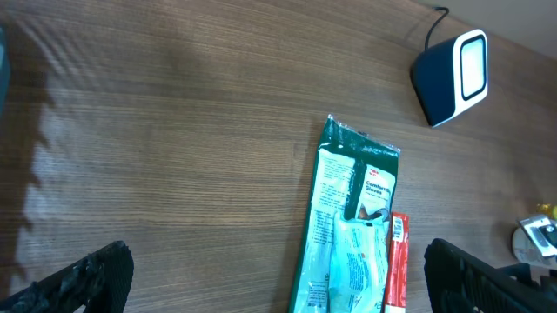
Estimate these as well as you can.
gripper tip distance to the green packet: 11.7 in
